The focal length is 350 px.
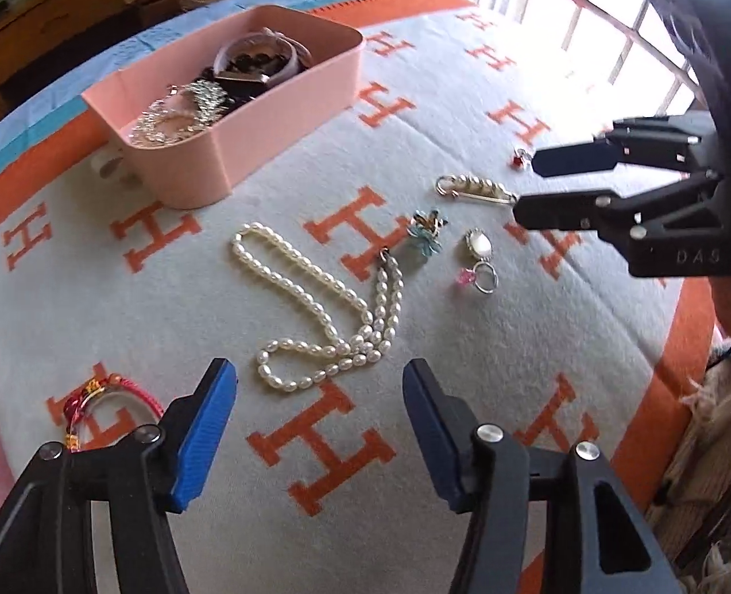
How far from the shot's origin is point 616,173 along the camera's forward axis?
23.7cm

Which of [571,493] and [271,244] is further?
[271,244]

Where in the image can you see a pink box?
[239,138]

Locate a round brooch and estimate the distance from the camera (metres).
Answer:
(477,244), 0.183 metres

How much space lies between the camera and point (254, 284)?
16.7 cm

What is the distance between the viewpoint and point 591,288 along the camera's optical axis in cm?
18.6

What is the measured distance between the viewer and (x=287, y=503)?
0.13 meters

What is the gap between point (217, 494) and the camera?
0.13 m

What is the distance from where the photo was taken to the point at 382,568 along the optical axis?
12.1 cm

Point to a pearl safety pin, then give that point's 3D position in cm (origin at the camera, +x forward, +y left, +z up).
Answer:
(474, 187), at (20.2, -6.8, 6.5)

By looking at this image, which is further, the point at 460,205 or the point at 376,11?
the point at 376,11

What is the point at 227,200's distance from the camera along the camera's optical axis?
0.18 m

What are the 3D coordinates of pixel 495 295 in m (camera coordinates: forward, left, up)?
(0.178, -0.069, 0.000)

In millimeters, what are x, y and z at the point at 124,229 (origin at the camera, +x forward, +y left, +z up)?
(171, 142, 38)

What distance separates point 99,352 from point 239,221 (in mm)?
105

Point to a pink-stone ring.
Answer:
(480, 276)

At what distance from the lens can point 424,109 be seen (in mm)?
233

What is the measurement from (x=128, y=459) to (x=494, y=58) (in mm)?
409

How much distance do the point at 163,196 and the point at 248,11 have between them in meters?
0.19

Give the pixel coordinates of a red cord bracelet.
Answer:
[101,402]

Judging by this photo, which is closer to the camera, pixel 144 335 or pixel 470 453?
pixel 470 453

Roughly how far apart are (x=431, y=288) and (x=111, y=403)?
17.0cm

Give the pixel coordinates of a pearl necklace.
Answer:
[325, 310]
